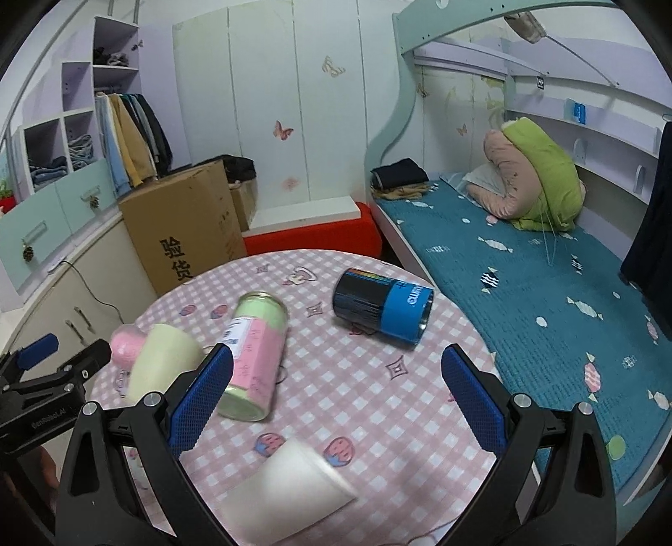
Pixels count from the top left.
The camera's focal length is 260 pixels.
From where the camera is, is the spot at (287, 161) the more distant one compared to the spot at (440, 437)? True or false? True
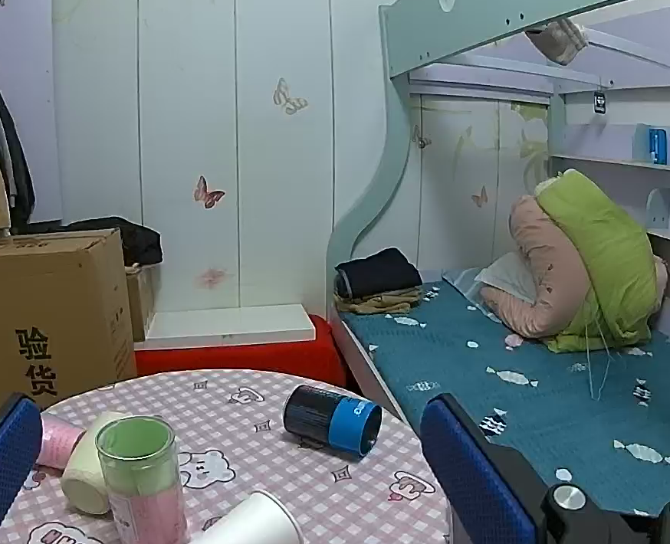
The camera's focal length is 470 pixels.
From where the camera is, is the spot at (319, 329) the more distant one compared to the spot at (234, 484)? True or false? True
